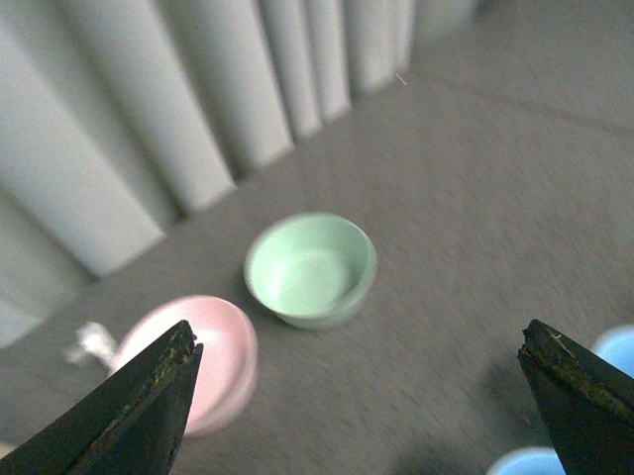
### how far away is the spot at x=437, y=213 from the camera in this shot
45.2 cm.

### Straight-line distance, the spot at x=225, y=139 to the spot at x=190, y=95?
9.4 cm.

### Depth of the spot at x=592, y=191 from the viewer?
43.9 cm.

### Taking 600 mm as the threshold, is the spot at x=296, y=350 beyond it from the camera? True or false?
False.

